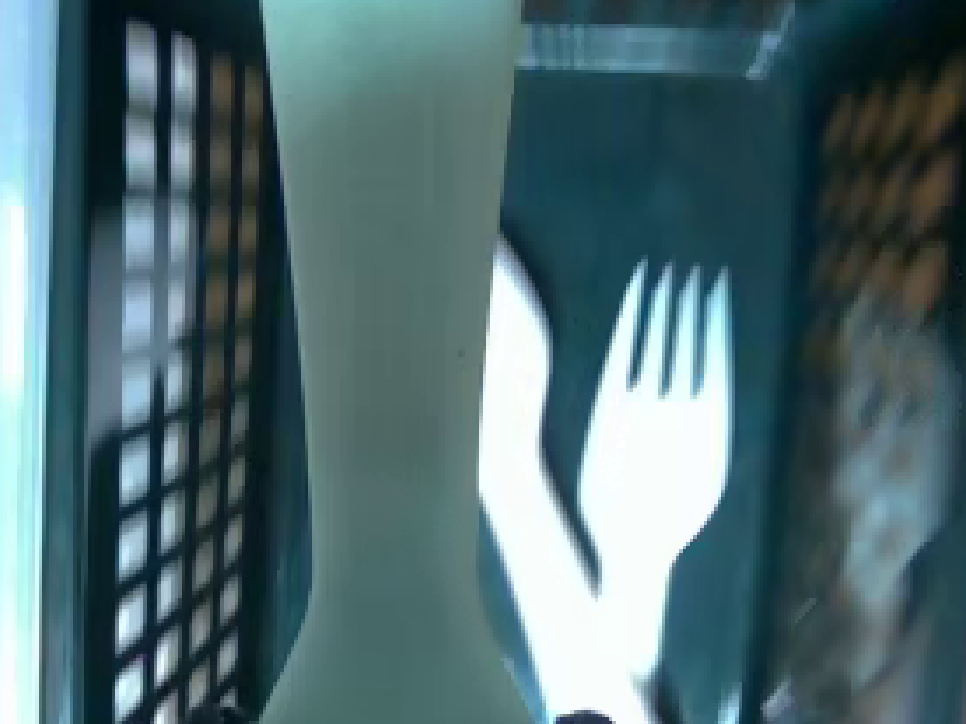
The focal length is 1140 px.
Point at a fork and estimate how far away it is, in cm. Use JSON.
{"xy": [656, 456], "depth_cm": 23.1}
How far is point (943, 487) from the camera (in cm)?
22.4
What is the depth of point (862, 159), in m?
0.22
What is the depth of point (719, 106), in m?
0.22
